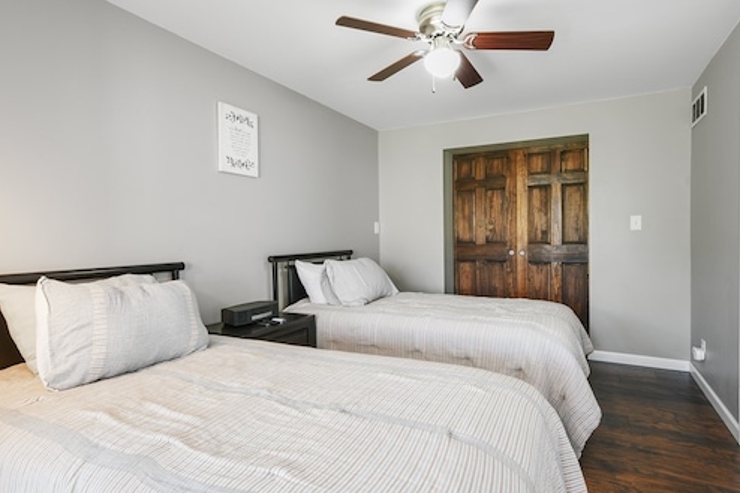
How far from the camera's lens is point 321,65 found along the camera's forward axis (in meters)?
2.72

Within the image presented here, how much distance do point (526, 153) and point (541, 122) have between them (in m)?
0.34

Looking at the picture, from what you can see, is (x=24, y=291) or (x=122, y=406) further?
(x=24, y=291)

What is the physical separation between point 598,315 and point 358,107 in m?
2.98

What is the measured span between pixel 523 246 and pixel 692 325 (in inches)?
60.5

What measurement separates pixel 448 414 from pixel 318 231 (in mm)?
2585

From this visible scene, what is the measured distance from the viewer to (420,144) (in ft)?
13.7

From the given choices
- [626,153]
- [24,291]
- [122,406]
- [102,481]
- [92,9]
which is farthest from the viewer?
[626,153]

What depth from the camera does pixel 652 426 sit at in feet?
7.25

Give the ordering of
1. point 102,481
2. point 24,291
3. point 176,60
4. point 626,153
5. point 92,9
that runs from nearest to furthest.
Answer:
point 102,481, point 24,291, point 92,9, point 176,60, point 626,153

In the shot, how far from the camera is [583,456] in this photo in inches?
77.0

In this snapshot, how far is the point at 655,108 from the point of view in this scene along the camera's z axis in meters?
3.09

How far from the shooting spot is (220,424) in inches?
43.5

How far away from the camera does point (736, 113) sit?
2.00 metres

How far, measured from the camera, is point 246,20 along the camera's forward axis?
220cm

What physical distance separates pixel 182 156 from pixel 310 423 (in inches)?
76.3

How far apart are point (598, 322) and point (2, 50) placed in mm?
4319

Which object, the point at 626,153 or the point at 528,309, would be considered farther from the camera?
the point at 626,153

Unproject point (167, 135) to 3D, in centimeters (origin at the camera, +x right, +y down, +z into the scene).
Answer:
(-116, -64, 233)

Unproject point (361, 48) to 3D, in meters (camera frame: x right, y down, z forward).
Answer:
(-0.04, -1.27, 2.46)

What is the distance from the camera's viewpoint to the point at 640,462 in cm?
187

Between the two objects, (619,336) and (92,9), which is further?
(619,336)

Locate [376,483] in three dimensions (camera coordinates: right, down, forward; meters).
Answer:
(0.02, 0.49, 0.79)
